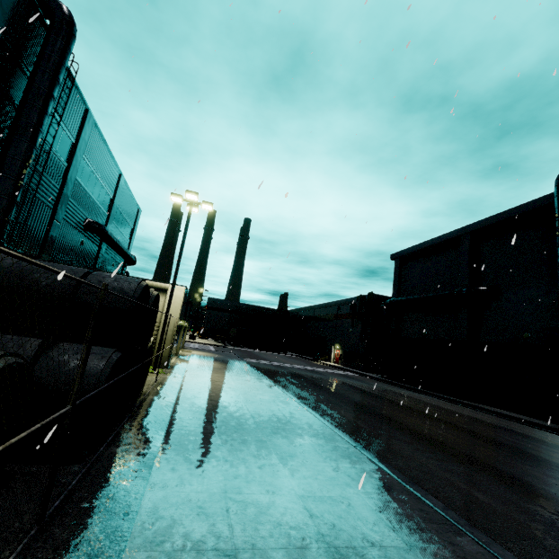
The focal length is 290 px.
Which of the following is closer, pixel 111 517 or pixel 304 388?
pixel 111 517

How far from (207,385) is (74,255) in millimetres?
14989

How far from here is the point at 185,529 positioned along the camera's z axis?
3690 millimetres

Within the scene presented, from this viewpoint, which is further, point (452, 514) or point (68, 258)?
point (68, 258)

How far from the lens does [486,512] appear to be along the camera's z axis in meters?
5.94

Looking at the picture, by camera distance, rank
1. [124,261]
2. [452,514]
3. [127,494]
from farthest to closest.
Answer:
[124,261] > [452,514] > [127,494]

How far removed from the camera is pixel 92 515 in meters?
3.90

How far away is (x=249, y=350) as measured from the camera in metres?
55.6

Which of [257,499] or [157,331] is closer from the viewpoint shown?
[257,499]

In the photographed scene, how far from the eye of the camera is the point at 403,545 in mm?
4069

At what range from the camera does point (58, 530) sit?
3538 millimetres

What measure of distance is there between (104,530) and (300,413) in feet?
25.7

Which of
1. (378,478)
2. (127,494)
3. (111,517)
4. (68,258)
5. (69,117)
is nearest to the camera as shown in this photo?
(111,517)

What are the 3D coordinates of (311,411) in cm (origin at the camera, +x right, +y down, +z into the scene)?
(125, 519, 1128)

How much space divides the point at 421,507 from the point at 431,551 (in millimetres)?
1301

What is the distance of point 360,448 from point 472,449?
18.7ft

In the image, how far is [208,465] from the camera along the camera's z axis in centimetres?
551

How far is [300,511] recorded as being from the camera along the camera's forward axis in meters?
4.48

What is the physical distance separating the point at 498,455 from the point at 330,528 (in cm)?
967

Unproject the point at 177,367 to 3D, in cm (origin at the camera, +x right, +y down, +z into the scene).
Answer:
(-674, 581, 1888)

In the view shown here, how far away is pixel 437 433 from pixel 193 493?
11.4 metres

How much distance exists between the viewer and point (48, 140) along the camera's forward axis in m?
15.2

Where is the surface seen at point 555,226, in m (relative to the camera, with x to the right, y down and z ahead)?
(18.37, -3.53, 19.28)
